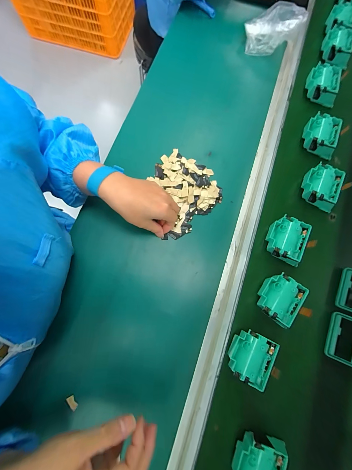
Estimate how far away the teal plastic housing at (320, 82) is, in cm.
48.0
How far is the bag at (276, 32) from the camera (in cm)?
48.9
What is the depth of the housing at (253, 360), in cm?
33.2
